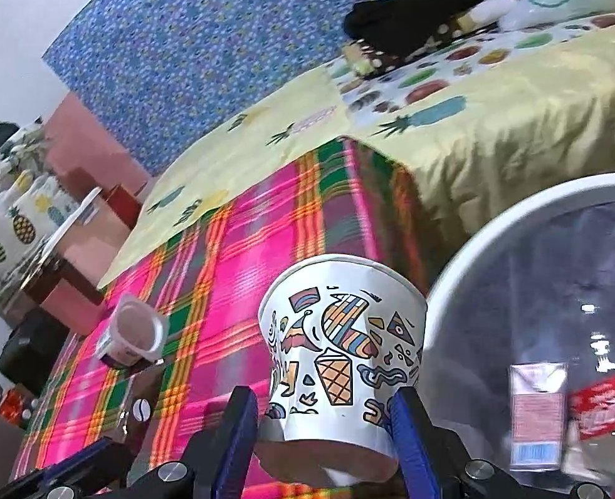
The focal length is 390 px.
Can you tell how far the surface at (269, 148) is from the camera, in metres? 0.935 metres
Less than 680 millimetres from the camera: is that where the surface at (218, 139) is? no
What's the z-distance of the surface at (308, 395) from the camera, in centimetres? 10.8 centimetres
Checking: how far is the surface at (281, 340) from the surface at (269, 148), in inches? 33.8 inches
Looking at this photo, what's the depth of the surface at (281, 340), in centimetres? 13.0 centimetres
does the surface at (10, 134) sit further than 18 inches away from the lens yes
